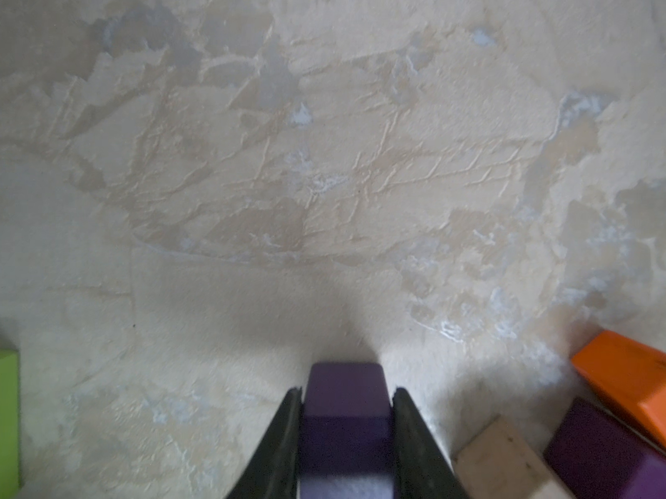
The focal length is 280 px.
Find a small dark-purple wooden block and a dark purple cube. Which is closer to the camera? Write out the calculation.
Small dark-purple wooden block: pixel (346, 451), depth: about 7.7 cm
Dark purple cube: pixel (601, 458), depth: about 9.9 cm
Compare the depths: 7.7 < 9.9
Closer to the camera: small dark-purple wooden block
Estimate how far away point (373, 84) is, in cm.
10.5
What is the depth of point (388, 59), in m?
0.104
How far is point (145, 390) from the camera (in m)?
0.117
